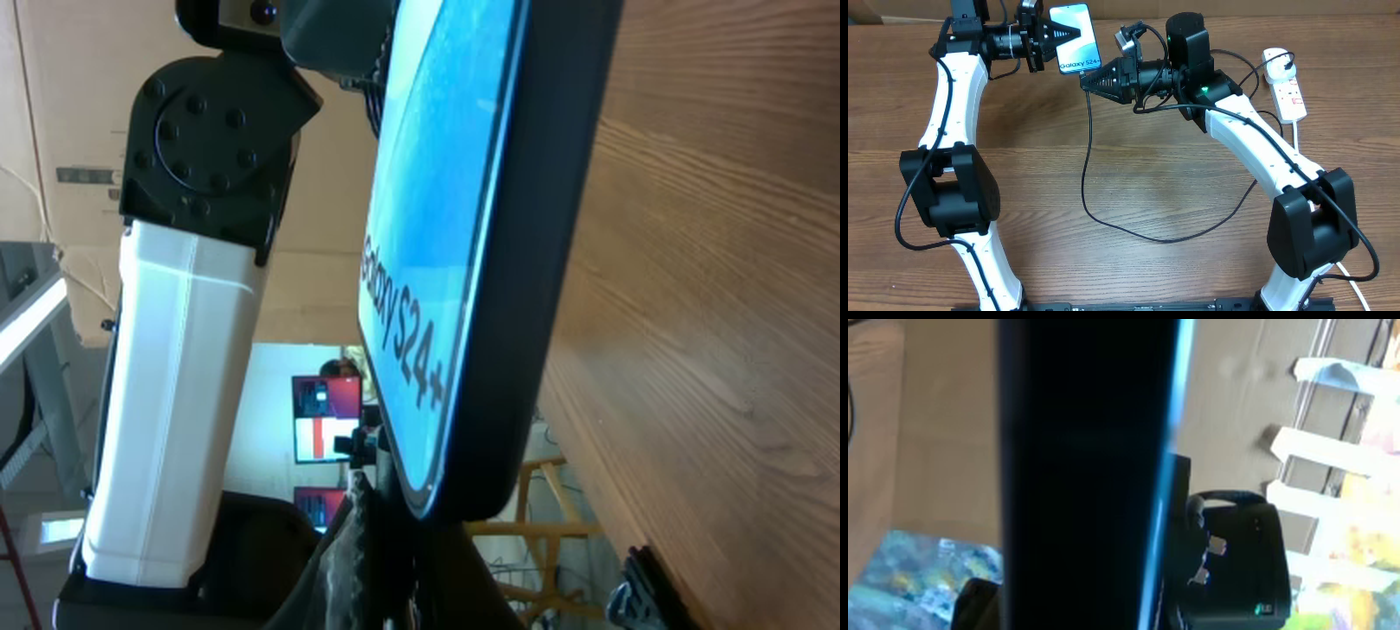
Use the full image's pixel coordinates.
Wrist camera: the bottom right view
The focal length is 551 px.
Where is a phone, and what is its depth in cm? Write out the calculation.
Position in the image: (1093, 363)
Edges: (998, 415), (1174, 415)
Span in pixels = 1174 - 998 = 176 px
Real span ≈ 1.5 cm
Depth = focal length × real span / span in pixels = 551 × 1.5 / 176 = 4.7 cm
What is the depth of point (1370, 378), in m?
0.99
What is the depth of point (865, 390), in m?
0.84
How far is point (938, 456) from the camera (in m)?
1.08
